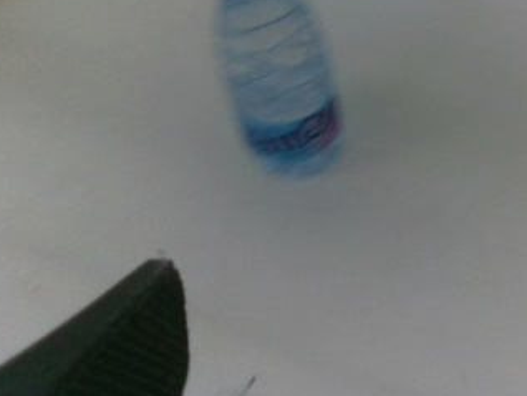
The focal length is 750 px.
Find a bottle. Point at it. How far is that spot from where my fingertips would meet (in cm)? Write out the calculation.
Where the fingertips would meet: pixel (414, 317), depth: about 11.9 cm
Bottle: pixel (270, 43), depth: about 41.0 cm
Forward = object depth - fingertip depth = 41.0 - 11.9 = 29.1 cm
Right of the fingertips: about -6.3 cm
Down from the fingertips: about -7.2 cm
Straight-line distance = sqrt(forward^2 + right^2 + down^2) = sqrt(29.1^2 + (-6.3)^2 + (-7.2)^2) = 30.6 cm
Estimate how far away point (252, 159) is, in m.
0.514
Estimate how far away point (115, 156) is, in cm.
51.9
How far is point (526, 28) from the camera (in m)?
0.594
